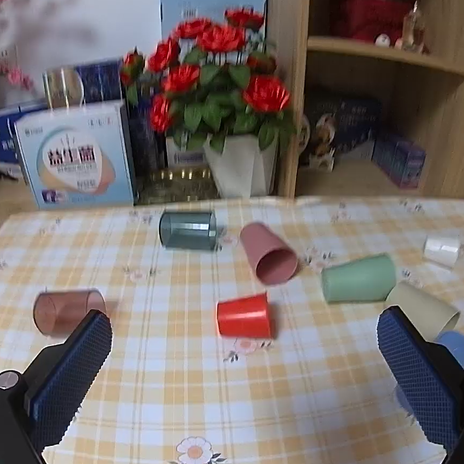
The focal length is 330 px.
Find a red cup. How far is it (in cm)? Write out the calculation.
Pixel: (243, 317)
Edges: (240, 298), (245, 337)
Size in pixels = √((245 - 240)² + (337 - 298)²) = 39 px
True size ≈ 5.2 cm
Depth = focal length × true size / size in pixels = 330 × 5.2 / 39 = 44.0 cm
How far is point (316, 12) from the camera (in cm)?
78.5
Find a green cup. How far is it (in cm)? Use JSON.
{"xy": [368, 279], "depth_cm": 45.6}
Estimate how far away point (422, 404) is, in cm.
7.2
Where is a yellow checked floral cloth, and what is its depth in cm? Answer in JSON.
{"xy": [192, 421], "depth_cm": 32.7}
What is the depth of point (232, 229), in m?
0.646
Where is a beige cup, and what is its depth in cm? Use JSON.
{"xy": [431, 315], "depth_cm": 38.5}
